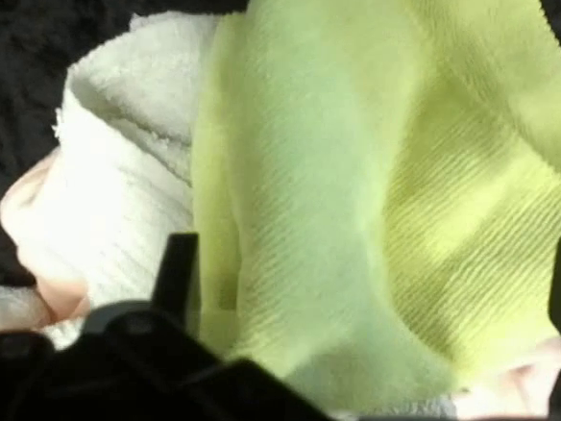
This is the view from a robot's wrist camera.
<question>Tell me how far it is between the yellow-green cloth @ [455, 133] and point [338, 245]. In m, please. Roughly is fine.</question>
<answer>Close to 0.05 metres.</answer>
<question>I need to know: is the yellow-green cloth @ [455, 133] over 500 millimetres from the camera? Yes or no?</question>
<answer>No.</answer>
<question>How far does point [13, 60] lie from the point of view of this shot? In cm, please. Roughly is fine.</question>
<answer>Approximately 26 centimetres.</answer>
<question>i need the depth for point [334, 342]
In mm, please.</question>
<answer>Roughly 201 millimetres.</answer>
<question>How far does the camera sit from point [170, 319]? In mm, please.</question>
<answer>Approximately 121 millimetres.</answer>
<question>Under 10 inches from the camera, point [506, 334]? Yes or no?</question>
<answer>Yes.</answer>
